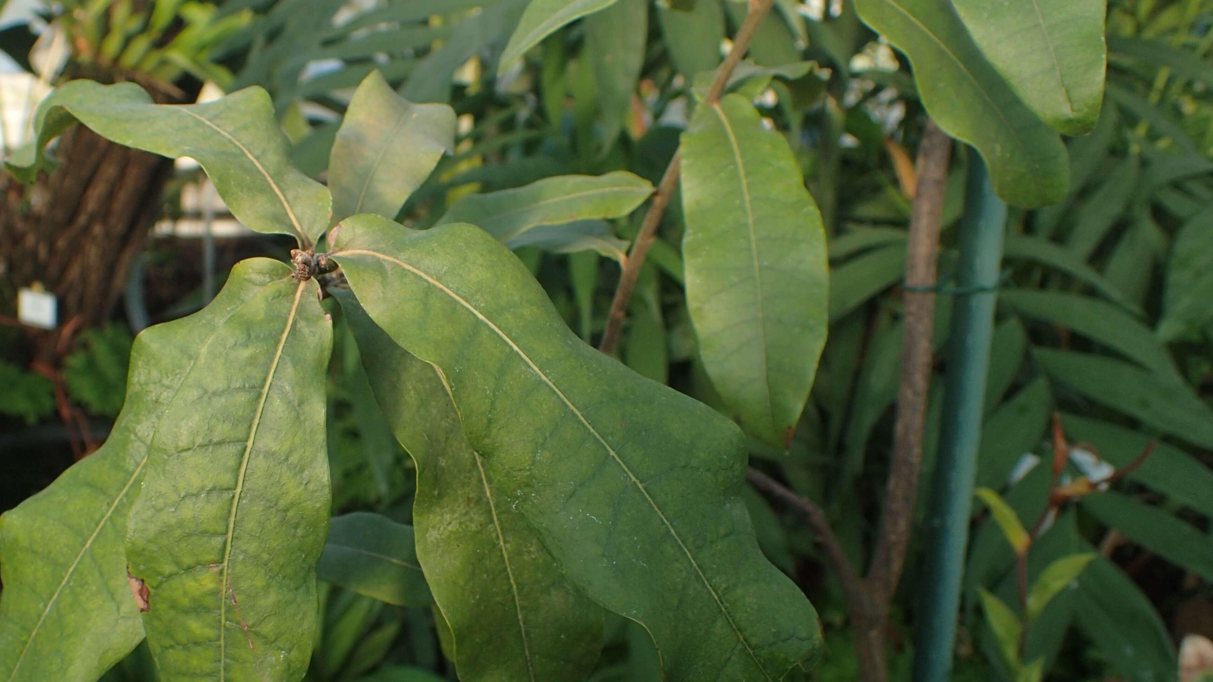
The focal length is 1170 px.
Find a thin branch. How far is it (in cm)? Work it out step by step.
Location: (913, 363)
Edges: (888, 601), (929, 117)
Apparent span = sqrt((929 - 888)^2 + (601 - 117)^2) = 486 px
Actual span: about 19.7 cm
Depth = focal length * actual span / apparent span = 1170 * 19.7 / 486 = 47.4 cm
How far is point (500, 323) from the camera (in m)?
0.286
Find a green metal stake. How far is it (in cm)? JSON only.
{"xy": [949, 507], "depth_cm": 46.5}
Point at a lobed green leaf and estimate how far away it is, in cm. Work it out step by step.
Location: (202, 138)
Edges: (40, 102), (327, 191)
Apparent span = sqrt((327 - 40)^2 + (191 - 102)^2) = 300 px
Actual span: about 8.3 cm
Depth = focal length * actual span / apparent span = 1170 * 8.3 / 300 = 32.4 cm
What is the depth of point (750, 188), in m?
0.356
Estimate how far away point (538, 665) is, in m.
0.312
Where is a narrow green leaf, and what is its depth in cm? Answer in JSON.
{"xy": [239, 529], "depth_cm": 27.5}
